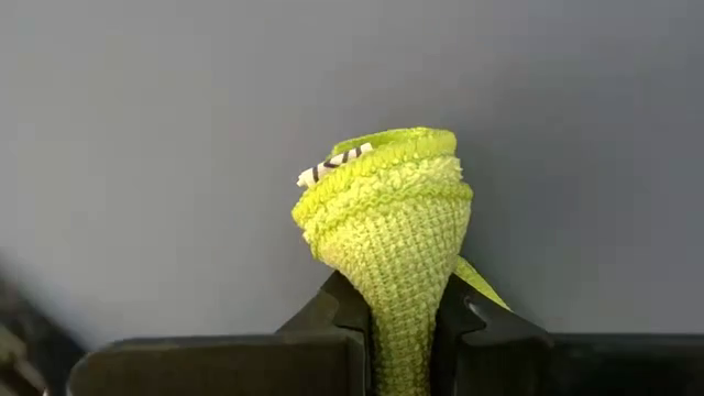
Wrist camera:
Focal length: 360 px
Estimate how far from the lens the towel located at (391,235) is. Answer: Around 7.5 centimeters.
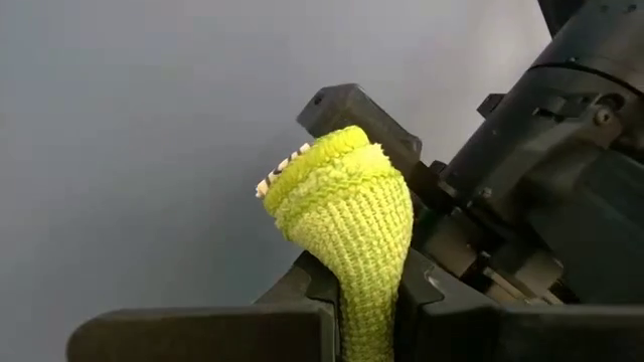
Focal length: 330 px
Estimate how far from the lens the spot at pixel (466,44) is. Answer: Around 34.6 centimeters.
